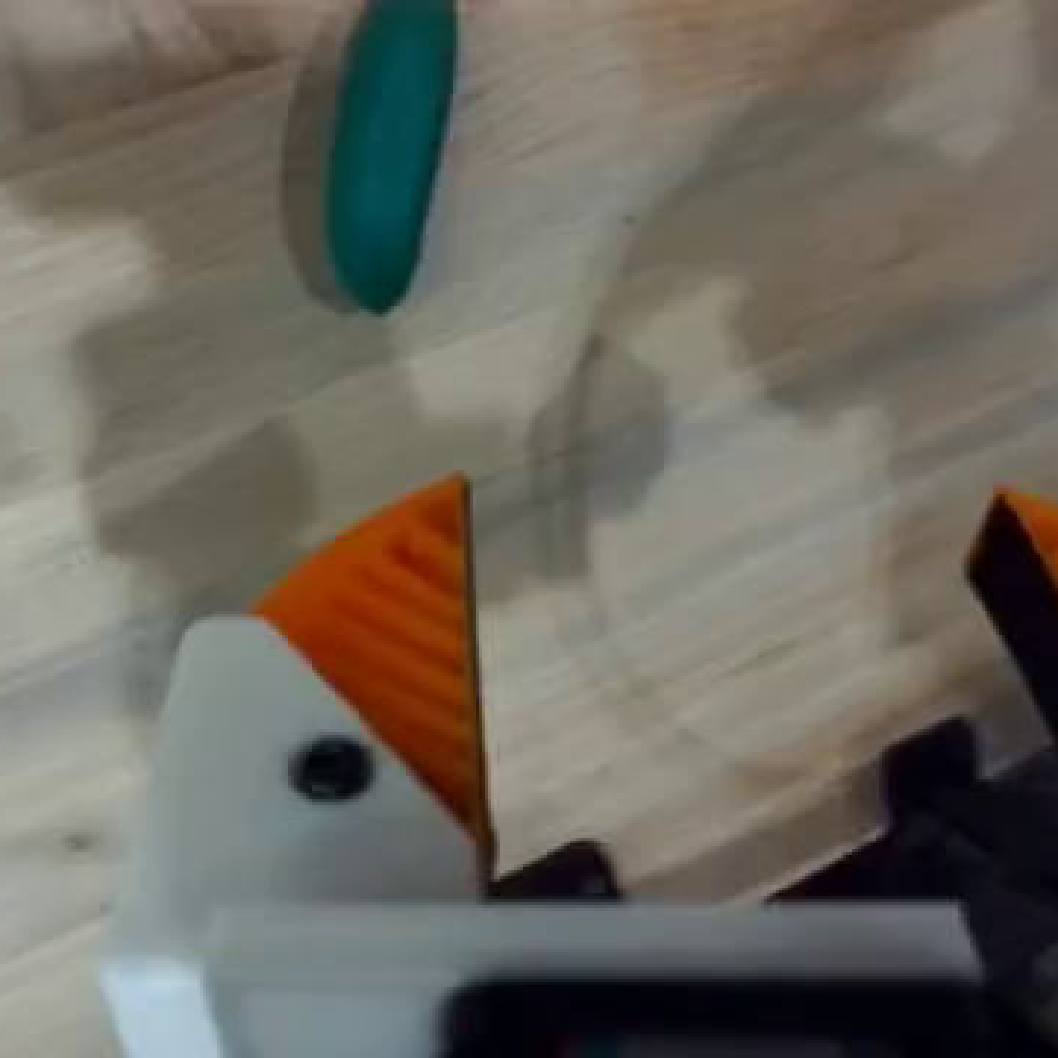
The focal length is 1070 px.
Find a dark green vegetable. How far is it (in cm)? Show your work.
Pixel: (401, 54)
Endpoints: (333, 142), (437, 161)
Apparent size = √((437 − 333)² + (161 − 142)²) = 106 px
Real size ≈ 2.9 cm
Depth = focal length × real size / apparent size = 1070 × 2.9 / 106 = 29.3 cm
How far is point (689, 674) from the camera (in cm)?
39.0
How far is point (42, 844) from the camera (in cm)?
32.4
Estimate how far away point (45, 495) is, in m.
0.312
